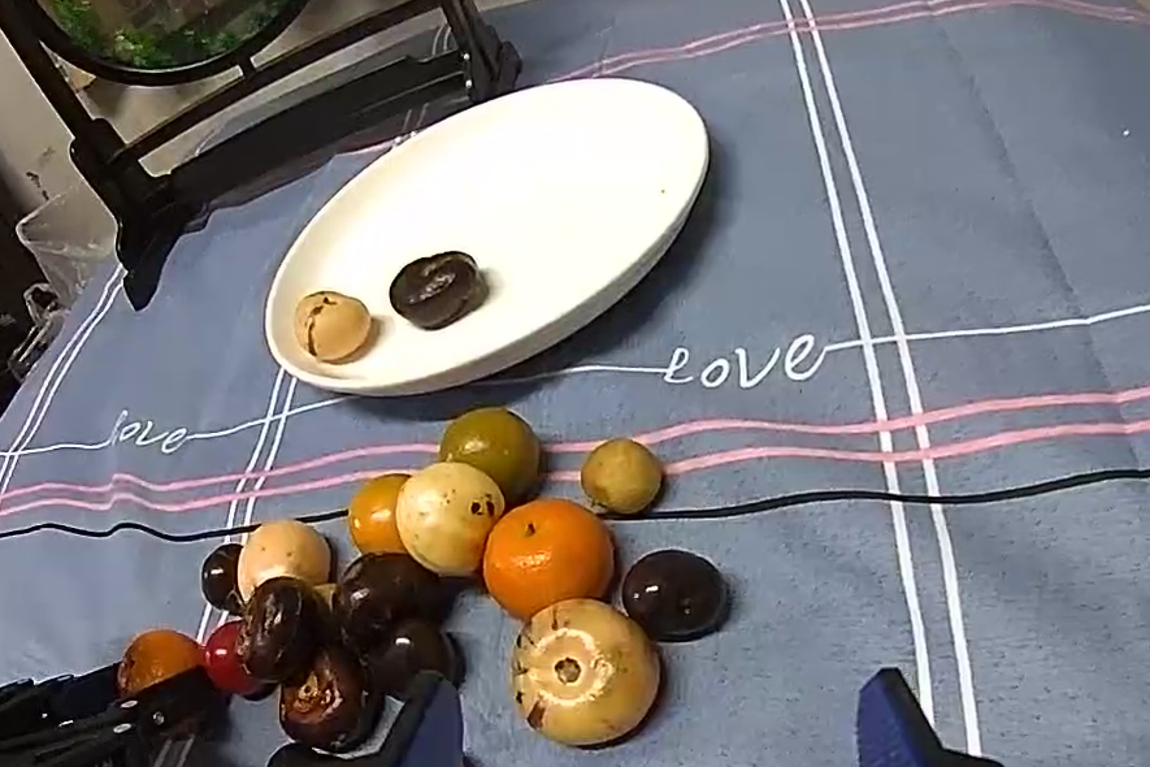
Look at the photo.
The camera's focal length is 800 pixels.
[request] Which way in the image, up or down, should the robot move the dark purple fruit seen at <671, 594> to put it at the white plate seen at <569, 183>?
[reply] Up
[request] Is the width of the dark purple fruit seen at <671, 594> over 70mm? (Y/N)
[reply] N
[request] How does the dark purple fruit seen at <671, 594> compare with the white plate seen at <569, 183> in distance from the camera? Answer farther or closer.
[reply] Closer
